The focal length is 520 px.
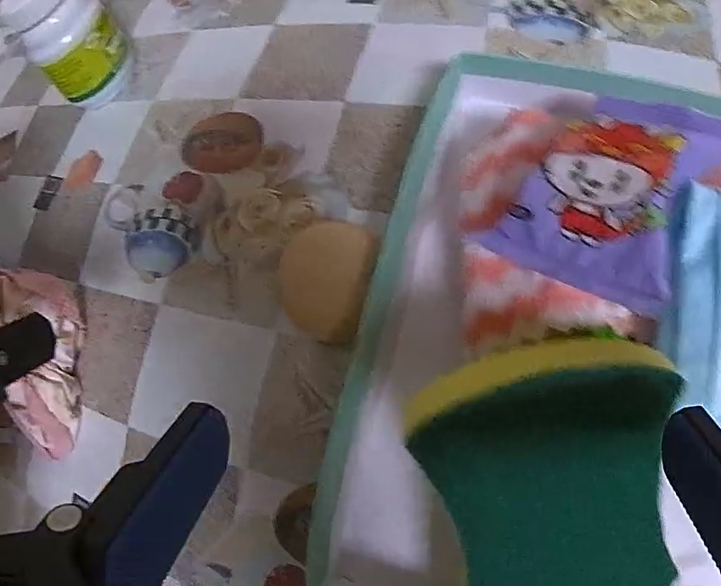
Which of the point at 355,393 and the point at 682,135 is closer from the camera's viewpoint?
the point at 682,135

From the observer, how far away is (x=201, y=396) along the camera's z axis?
0.224m

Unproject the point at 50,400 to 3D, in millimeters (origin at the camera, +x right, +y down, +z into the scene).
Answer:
(-155, 55, 223)

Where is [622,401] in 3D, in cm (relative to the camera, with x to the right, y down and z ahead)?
(6.5, 2.9, 11.8)

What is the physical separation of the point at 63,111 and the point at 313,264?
25.7cm

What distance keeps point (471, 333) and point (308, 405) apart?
0.246ft

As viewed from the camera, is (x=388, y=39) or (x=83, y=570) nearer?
(x=83, y=570)

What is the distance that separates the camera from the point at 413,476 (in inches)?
7.47

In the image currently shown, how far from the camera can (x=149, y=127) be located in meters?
0.289

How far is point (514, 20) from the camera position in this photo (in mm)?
251

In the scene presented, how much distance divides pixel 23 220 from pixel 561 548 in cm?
34.7

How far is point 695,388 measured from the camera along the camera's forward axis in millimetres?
134

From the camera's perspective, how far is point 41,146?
315 millimetres

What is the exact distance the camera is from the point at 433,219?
8.63 inches

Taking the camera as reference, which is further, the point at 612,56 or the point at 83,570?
the point at 612,56

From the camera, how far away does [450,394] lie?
13.3 cm

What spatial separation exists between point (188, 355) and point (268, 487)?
71 mm

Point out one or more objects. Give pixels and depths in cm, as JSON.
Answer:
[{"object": "purple cartoon cloth", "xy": [599, 199], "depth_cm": 13.3}]
